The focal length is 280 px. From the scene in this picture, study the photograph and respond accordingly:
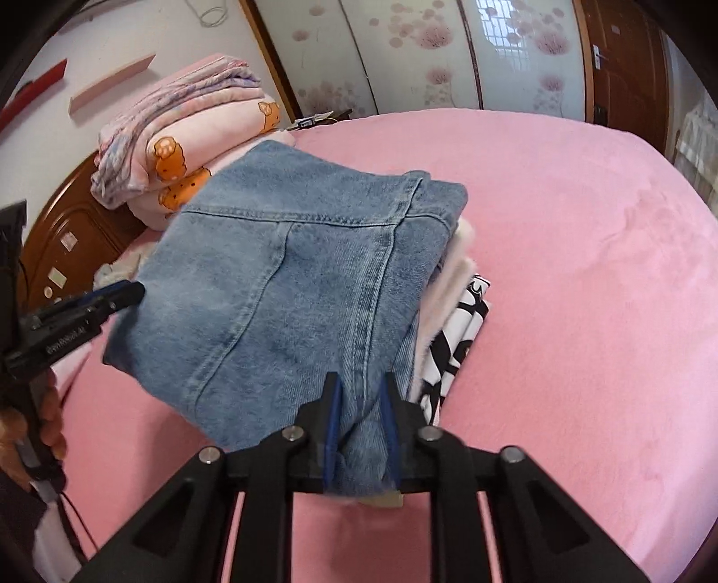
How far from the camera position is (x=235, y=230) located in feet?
0.707

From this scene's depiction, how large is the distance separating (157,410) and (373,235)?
0.460m

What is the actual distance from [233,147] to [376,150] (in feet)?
1.690

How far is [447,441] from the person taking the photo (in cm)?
7.1

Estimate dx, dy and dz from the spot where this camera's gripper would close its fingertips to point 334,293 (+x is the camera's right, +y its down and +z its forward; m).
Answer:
(-0.016, -0.046, 0.032)

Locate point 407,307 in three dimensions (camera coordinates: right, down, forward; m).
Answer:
(0.025, -0.001, 0.146)

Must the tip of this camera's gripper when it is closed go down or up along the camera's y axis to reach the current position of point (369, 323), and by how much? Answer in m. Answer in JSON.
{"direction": "up", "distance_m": 0.029}

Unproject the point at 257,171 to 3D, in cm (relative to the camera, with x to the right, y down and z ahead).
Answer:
(-11.1, -14.9, 25.6)

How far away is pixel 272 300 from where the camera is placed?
175mm

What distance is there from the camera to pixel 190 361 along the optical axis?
0.155 meters

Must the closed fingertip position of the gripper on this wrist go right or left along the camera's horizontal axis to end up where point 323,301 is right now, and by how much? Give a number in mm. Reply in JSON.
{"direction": "left", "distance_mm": 23}

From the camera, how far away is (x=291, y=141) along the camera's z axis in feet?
3.287

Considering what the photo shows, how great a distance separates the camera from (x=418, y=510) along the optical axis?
0.206 meters

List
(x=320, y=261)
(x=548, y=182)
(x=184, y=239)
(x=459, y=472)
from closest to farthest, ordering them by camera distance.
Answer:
(x=459, y=472), (x=320, y=261), (x=184, y=239), (x=548, y=182)

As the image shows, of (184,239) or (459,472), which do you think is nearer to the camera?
(459,472)

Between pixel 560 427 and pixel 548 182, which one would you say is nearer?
pixel 560 427

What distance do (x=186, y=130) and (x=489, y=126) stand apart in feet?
3.287

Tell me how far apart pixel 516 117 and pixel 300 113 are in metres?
1.646

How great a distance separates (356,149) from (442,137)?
11.04 inches

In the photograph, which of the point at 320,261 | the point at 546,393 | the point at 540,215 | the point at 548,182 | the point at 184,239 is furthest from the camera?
the point at 548,182

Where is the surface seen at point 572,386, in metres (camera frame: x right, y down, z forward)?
(0.245, 0.090, 0.237)

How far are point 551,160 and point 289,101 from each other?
1.944 meters

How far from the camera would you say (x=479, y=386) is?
0.922ft

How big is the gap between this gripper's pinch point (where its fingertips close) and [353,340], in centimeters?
2.3

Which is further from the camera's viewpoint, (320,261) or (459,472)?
(320,261)

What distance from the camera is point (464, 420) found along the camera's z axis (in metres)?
0.264

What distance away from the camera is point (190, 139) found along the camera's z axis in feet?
1.964
